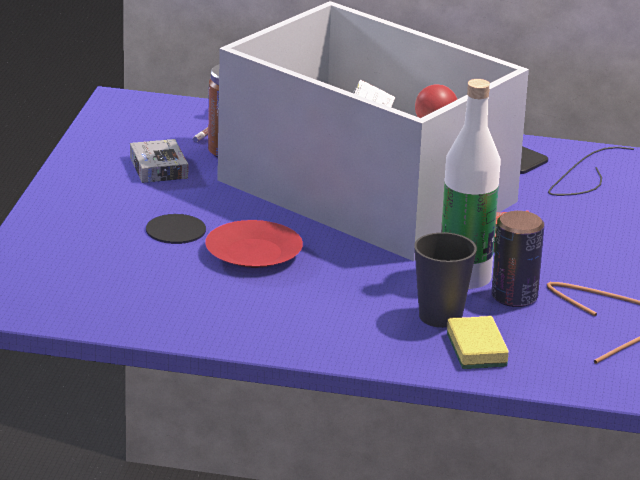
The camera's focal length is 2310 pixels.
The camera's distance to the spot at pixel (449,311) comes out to 3.16 m.
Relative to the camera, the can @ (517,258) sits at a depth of 3.19 m.
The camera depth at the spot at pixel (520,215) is 3.21 m.
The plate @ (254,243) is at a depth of 3.36 m.
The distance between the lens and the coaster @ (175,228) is 3.40 m.
